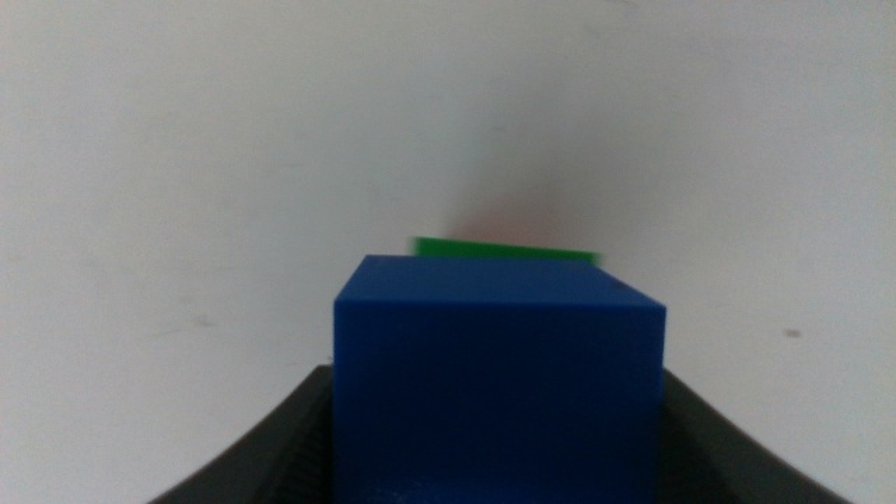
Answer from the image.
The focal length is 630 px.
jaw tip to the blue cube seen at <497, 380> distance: 0.8 centimeters
